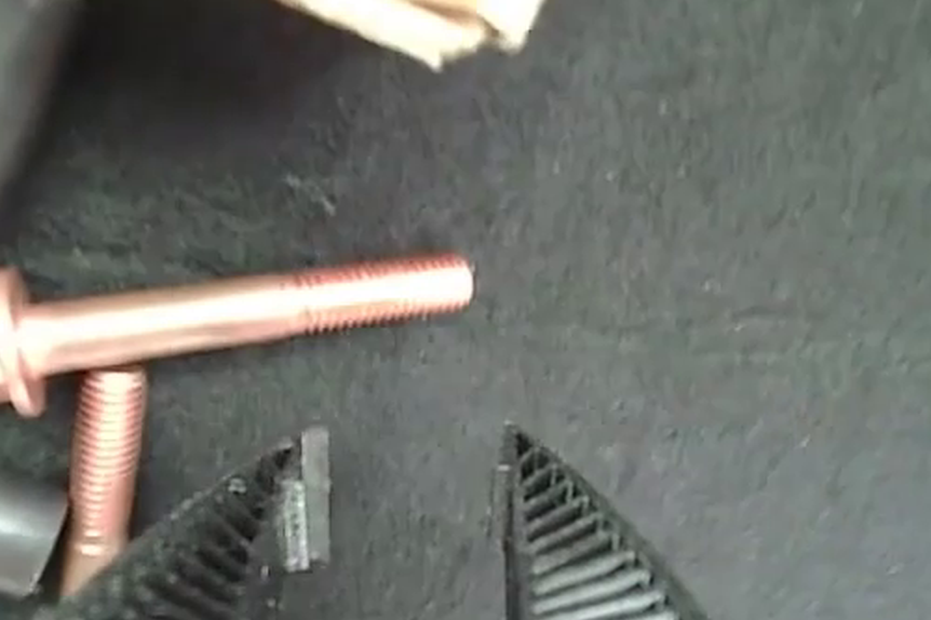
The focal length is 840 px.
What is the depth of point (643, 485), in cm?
18.2
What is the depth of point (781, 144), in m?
0.158
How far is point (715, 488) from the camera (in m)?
0.185
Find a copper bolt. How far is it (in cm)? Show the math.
Pixel: (108, 421)
Edge pixels: (70, 477), (135, 484)
Apparent size = sqrt((135 - 70)^2 + (484 - 477)^2) = 65 px
Real size ≈ 1.0 cm
Distance from the camera = focal length * real size / apparent size = 840 * 1.0 / 65 = 12.9 cm
